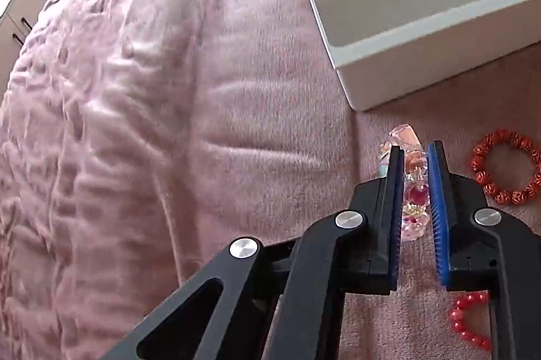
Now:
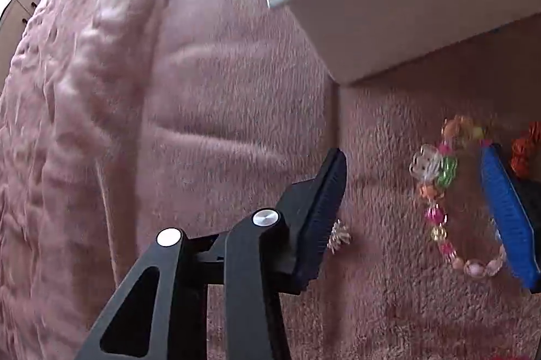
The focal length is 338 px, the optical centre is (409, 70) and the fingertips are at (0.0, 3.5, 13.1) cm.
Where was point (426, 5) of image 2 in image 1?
[420, 62]
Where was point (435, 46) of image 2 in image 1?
[424, 84]
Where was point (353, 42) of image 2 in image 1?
[371, 85]
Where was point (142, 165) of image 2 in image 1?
[196, 174]
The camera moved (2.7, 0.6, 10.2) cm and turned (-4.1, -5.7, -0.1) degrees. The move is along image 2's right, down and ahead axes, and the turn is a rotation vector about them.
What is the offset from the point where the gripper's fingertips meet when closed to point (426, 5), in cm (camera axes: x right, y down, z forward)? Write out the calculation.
Match in image 1: (420, 62)
Lens distortion: small
With the camera's turn undone = (420, 62) rotated by (4.1, 5.7, 0.1) degrees = (454, 38)
Disparity in y = 38 - 5 = 33 px
Pixels from centre = 38 - 70 = -32 px
Depth = (focal length * move down - pixels from centre * move ahead) / disparity = (338 * 0.6 - (-32) * 10.2) / 33 = (202.8 - (-326.4)) / 33 = 529.2 / 33 = 16.0 cm
Right of the camera = (x - centre x) * depth / focal length = (426 - 409) * 16.0 / 338 = 0.8 cm
Down from the camera = (y - centre y) * depth / focal length = (5 - 70) * 16.0 / 338 = -3.1 cm
From the fingertips = (right, down, depth) - fingertips = (0.8, -3.1, 16.0) - (0.0, 3.5, 13.1) = (0.8, -6.6, 2.9) cm
If I closed now, would that point be between the fingertips? no
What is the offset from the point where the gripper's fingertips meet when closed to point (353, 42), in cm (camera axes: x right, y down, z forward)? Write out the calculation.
Match in image 1: (371, 85)
Lens distortion: small
With the camera's turn undone = (371, 85) rotated by (4.1, 5.7, 0.1) degrees = (405, 61)
Disparity in x = 405 - 353 = 52 px
Pixels from centre = 405 - 409 = -4 px
Depth = (focal length * move right - pixels from centre * move ahead) / disparity = (338 * 2.7 - (-4) * 10.2) / 52 = (912.6 - (-40.8)) / 52 = 953.4 / 52 = 18.3 cm
Right of the camera = (x - centre x) * depth / focal length = (353 - 409) * 18.3 / 338 = -3.0 cm
Down from the camera = (y - centre y) * depth / focal length = (42 - 70) * 18.3 / 338 = -1.5 cm
From the fingertips = (right, down, depth) - fingertips = (-3.0, -1.5, 18.3) - (0.0, 3.5, 13.1) = (-3.0, -5.0, 5.2) cm
If I closed now, would that point be between the fingertips? no
